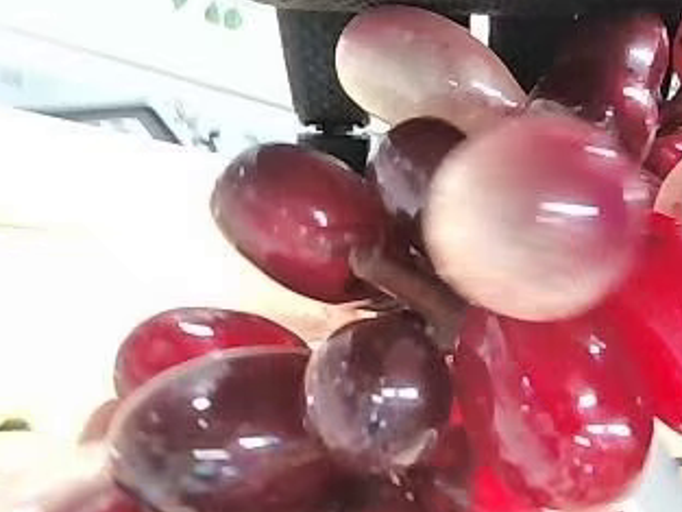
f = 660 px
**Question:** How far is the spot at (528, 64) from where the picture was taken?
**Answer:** Roughly 10.8 cm.

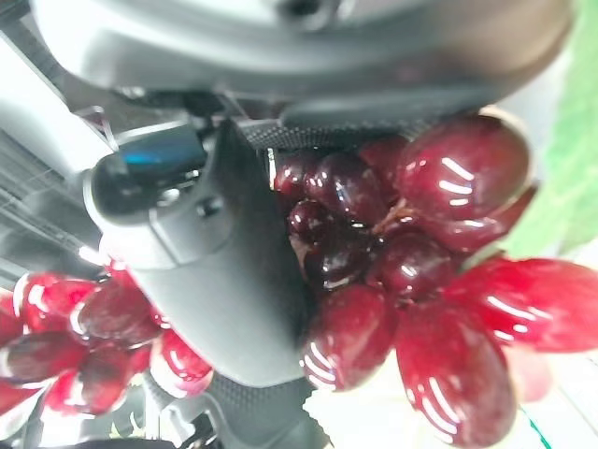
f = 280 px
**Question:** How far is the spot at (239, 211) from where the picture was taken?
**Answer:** Roughly 5.4 cm.

